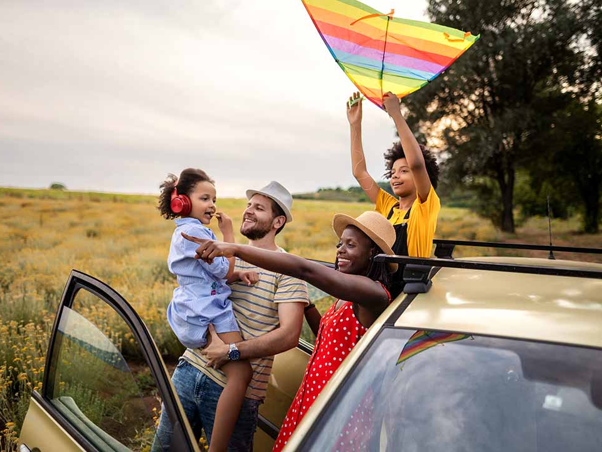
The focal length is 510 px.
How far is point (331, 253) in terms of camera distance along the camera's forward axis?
15.1 m

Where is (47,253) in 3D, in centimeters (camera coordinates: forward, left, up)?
(1248, 620, -67)

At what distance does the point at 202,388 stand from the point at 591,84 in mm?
25422

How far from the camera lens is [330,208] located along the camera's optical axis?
128 feet

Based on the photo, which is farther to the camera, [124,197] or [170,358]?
[124,197]

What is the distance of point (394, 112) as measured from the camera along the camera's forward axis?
3.07 meters

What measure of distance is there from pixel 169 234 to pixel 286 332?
18.8 meters

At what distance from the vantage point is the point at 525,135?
73.5 feet

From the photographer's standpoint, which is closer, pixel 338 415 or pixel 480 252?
pixel 338 415

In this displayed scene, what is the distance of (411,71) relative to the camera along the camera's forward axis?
3274mm

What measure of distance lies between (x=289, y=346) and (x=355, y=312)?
51cm

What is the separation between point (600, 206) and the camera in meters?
28.4

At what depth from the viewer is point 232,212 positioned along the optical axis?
27.7 m

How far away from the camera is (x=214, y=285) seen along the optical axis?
2.62m

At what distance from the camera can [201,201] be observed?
2818 mm

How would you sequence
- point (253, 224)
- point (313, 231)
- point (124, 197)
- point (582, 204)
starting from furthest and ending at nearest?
point (124, 197)
point (582, 204)
point (313, 231)
point (253, 224)

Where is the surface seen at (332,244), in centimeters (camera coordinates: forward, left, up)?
(1961, -120, -71)

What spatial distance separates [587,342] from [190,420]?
1854 millimetres

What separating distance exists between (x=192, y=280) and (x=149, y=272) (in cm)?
877

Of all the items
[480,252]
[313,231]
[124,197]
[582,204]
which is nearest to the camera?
[480,252]

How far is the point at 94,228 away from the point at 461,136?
15895 mm

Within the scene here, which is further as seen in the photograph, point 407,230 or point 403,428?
point 407,230

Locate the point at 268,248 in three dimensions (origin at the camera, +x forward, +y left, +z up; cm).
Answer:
(288, 18, -13)
